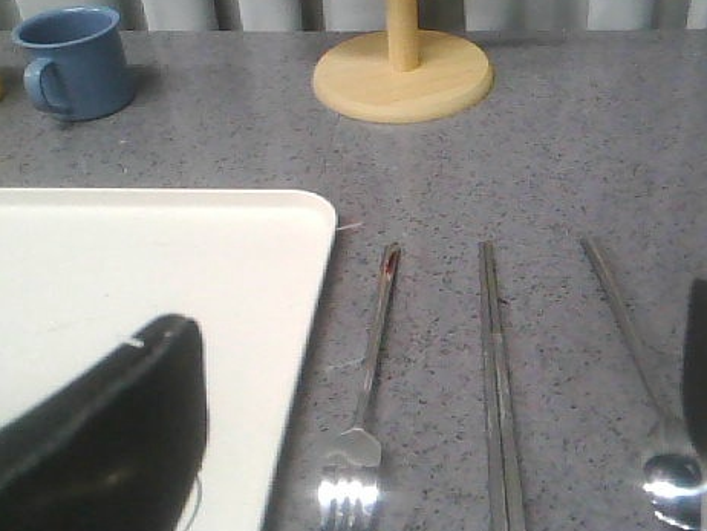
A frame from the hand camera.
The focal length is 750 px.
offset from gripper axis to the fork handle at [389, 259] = left: 32 millimetres, then down: 141 millimetres
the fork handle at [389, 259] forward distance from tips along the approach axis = 295 millimetres
